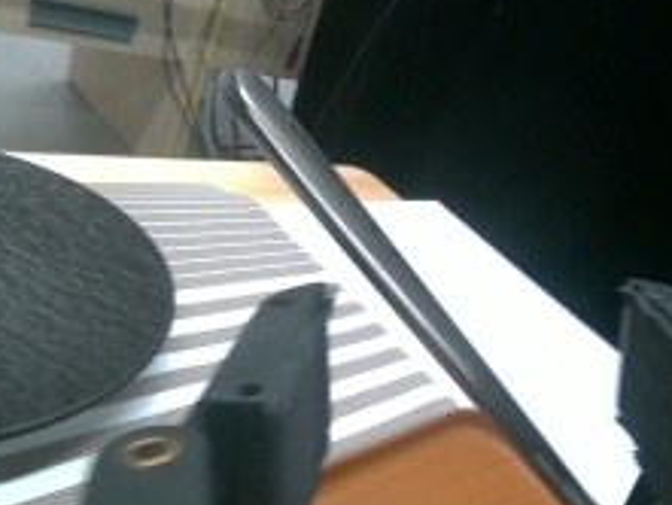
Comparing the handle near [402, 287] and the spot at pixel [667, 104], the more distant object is the spot at pixel [667, 104].
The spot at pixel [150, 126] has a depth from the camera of 175.9 cm.
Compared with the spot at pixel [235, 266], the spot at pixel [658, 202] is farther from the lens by 64.7 cm.
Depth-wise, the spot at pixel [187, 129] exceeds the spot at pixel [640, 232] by 60.8 cm.
